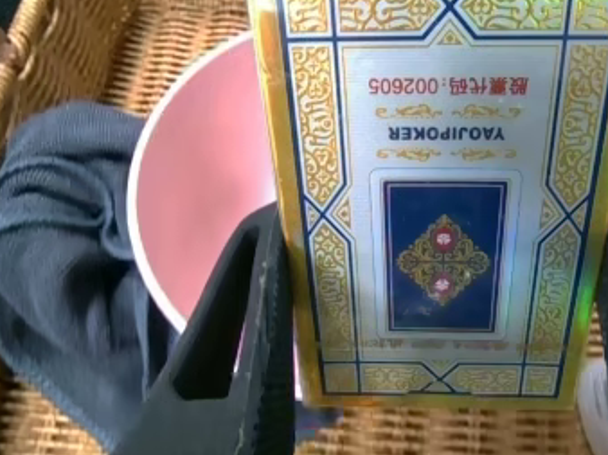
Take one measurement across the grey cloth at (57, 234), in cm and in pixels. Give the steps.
True span ≈ 13.1 cm
Edges: (38, 115), (90, 432)
Span in pixels = √((90 − 38)² + (432 − 115)²) = 321 px
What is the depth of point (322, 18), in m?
0.08
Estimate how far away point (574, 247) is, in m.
0.10
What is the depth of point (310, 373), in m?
0.12
